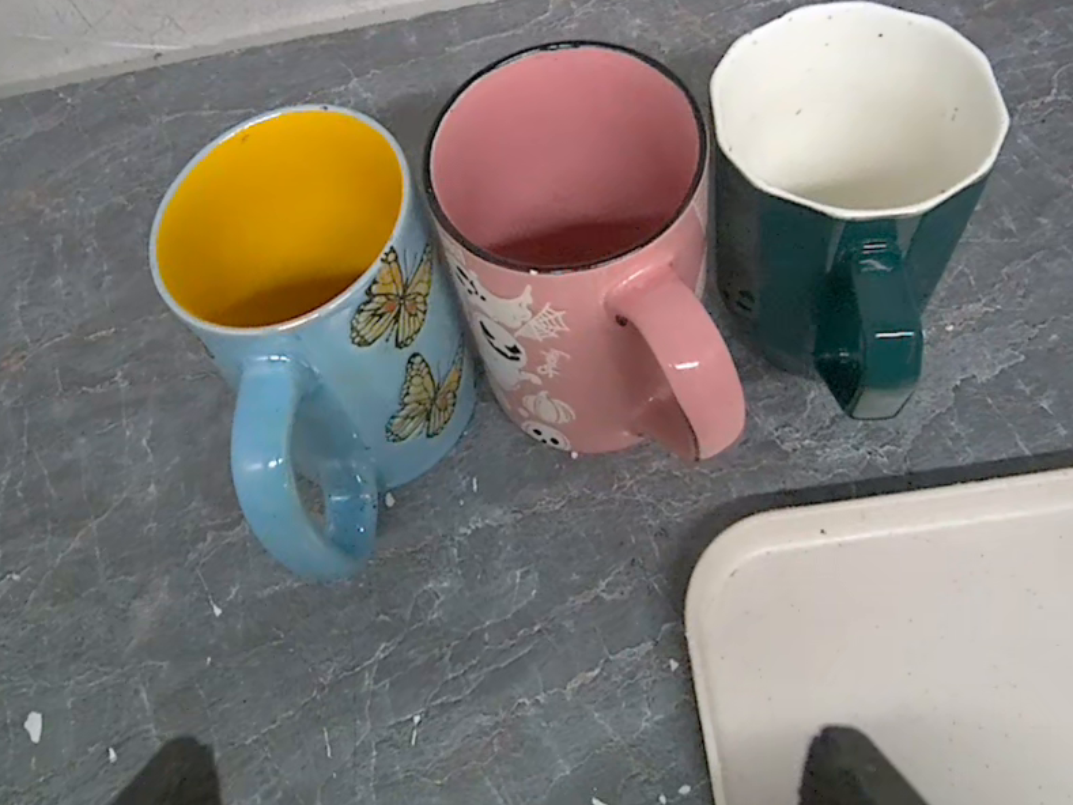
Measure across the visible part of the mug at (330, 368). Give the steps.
True size ~ 13.4 cm
Opposite edges: (246, 121), (379, 510)
Size in the image = sqrt((379 - 246)**2 + (510 - 121)**2) = 411 px
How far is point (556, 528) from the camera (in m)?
0.34
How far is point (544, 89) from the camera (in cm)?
30.7
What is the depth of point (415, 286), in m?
0.29
